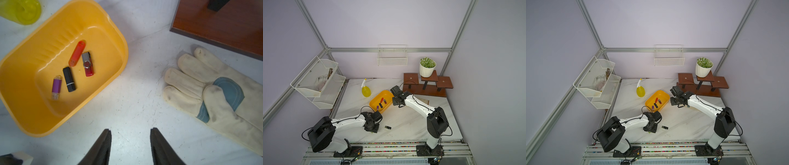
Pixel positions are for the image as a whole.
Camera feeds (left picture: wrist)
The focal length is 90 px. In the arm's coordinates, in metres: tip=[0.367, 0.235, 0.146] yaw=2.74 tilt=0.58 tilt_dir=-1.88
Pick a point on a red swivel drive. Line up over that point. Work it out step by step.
Red swivel drive: pixel (87, 64)
Spot straight below the gripper: (133, 109)
Offset right in the image ≈ -0.109 m
Offset up in the image ≈ 0.099 m
Image right, in the arm's axes = (cos(yaw), sin(yaw)) = (cos(2.74), sin(2.74)) = (-0.920, 0.391)
Image up, in the arm's axes = (-sin(yaw), cos(yaw)) = (-0.391, -0.920)
Move = offset right × image right + offset up × image up = -0.109 × (-0.920, 0.391) + 0.099 × (-0.391, -0.920) = (0.062, -0.134) m
Goal = tip + move = (0.367, 0.235) + (0.062, -0.134) = (0.429, 0.101) m
Length of the move = √(0.062² + (-0.134)²) = 0.148 m
Lined up before moving (within 0.02 m)? 0.148 ≥ 0.02, so no
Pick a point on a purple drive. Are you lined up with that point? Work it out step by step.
Purple drive: pixel (56, 87)
Spot straight below the gripper: (133, 109)
Offset right in the image ≈ -0.187 m
Offset up in the image ≈ 0.050 m
Image right, in the arm's axes = (cos(yaw), sin(yaw)) = (cos(2.74), sin(2.74)) = (-0.920, 0.391)
Image up, in the arm's axes = (-sin(yaw), cos(yaw)) = (-0.391, -0.920)
Move = offset right × image right + offset up × image up = -0.187 × (-0.920, 0.391) + 0.050 × (-0.391, -0.920) = (0.152, -0.119) m
Goal = tip + move = (0.367, 0.235) + (0.152, -0.119) = (0.519, 0.116) m
Length of the move = √(0.152² + (-0.119)²) = 0.193 m
Lined up (within 0.02 m)? 0.193 ≥ 0.02, so no
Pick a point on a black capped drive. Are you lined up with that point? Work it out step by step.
Black capped drive: pixel (69, 79)
Spot straight below the gripper: (133, 109)
Offset right in the image ≈ -0.154 m
Offset up in the image ≈ 0.067 m
Image right, in the arm's axes = (cos(yaw), sin(yaw)) = (cos(2.74), sin(2.74)) = (-0.920, 0.391)
Image up, in the arm's axes = (-sin(yaw), cos(yaw)) = (-0.391, -0.920)
Move = offset right × image right + offset up × image up = -0.154 × (-0.920, 0.391) + 0.067 × (-0.391, -0.920) = (0.115, -0.122) m
Goal = tip + move = (0.367, 0.235) + (0.115, -0.122) = (0.482, 0.113) m
Length of the move = √(0.115² + (-0.122)²) = 0.168 m
Lined up (within 0.02 m)? 0.168 ≥ 0.02, so no
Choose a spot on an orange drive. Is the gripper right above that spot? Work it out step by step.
Orange drive: pixel (77, 53)
Spot straight below the gripper: (133, 109)
Offset right in the image ≈ -0.138 m
Offset up in the image ≈ 0.126 m
Image right, in the arm's axes = (cos(yaw), sin(yaw)) = (cos(2.74), sin(2.74)) = (-0.920, 0.391)
Image up, in the arm's axes = (-sin(yaw), cos(yaw)) = (-0.391, -0.920)
Move = offset right × image right + offset up × image up = -0.138 × (-0.920, 0.391) + 0.126 × (-0.391, -0.920) = (0.078, -0.170) m
Goal = tip + move = (0.367, 0.235) + (0.078, -0.170) = (0.445, 0.065) m
Length of the move = √(0.078² + (-0.170)²) = 0.187 m
Lined up (within 0.02 m)? 0.187 ≥ 0.02, so no
